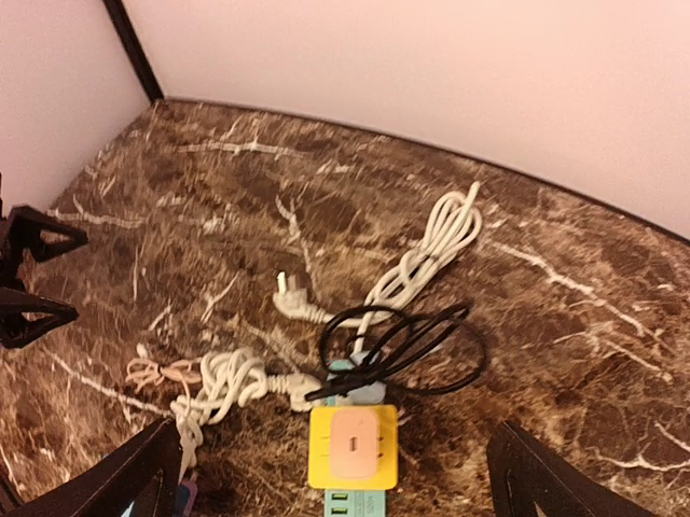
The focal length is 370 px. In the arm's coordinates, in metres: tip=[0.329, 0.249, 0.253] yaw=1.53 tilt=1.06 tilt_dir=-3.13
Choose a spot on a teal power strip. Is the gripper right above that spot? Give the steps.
Teal power strip: at (350, 503)
Spot straight below the gripper: (359, 468)
Gap right in the picture: about -0.011 m
Gap up in the picture: about -0.025 m
Picture right, in the arm's axes = (cos(yaw), sin(yaw)) = (cos(1.53), sin(1.53)) = (0.041, 0.999)
Picture up, in the arm's axes = (-sin(yaw), cos(yaw)) = (-0.999, 0.041)
Move = gap right * picture right + gap up * picture up = -0.011 * (0.041, 0.999) + (-0.025) * (-0.999, 0.041) = (0.025, -0.012) m
Target = tip + move = (0.329, 0.249) + (0.025, -0.012) = (0.354, 0.237) m
Distance to move = sqrt(0.025^2 + (-0.012)^2) = 0.028 m
Lined up (within 0.02 m)? 0.028 >= 0.02, so no
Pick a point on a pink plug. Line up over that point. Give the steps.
Pink plug: at (353, 424)
Spot straight below the gripper: (359, 468)
Gap right in the picture: about -0.003 m
Gap up in the picture: about 0.028 m
Picture right, in the arm's axes = (cos(yaw), sin(yaw)) = (cos(1.53), sin(1.53)) = (0.041, 0.999)
Picture up, in the arm's axes = (-sin(yaw), cos(yaw)) = (-0.999, 0.041)
Move = gap right * picture right + gap up * picture up = -0.003 * (0.041, 0.999) + 0.028 * (-0.999, 0.041) = (-0.028, -0.002) m
Target = tip + move = (0.329, 0.249) + (-0.028, -0.002) = (0.301, 0.247) m
Distance to move = sqrt((-0.028)^2 + (-0.002)^2) = 0.028 m
Lined up before the move (within 0.02 m)? 0.028 >= 0.02, so no
